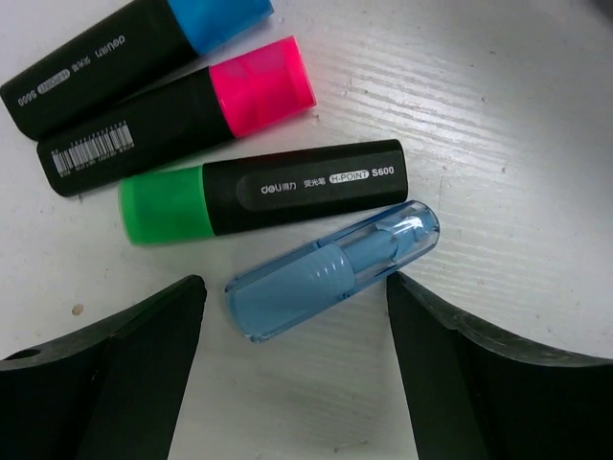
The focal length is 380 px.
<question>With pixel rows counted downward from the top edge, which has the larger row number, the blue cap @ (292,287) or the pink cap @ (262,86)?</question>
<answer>the blue cap</answer>
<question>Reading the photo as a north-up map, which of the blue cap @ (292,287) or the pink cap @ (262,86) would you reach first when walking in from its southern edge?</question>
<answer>the blue cap</answer>
